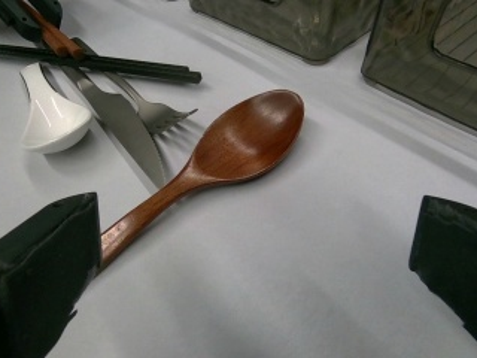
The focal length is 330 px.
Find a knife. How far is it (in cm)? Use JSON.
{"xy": [114, 108], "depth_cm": 20.9}
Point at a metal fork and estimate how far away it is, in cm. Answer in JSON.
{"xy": [160, 115], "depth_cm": 20.2}
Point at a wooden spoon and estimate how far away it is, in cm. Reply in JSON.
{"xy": [246, 139], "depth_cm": 16.6}
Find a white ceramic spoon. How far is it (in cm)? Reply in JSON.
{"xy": [58, 123], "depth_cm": 19.1}
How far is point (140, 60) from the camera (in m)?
0.25
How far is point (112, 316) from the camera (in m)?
0.13
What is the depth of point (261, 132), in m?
0.17
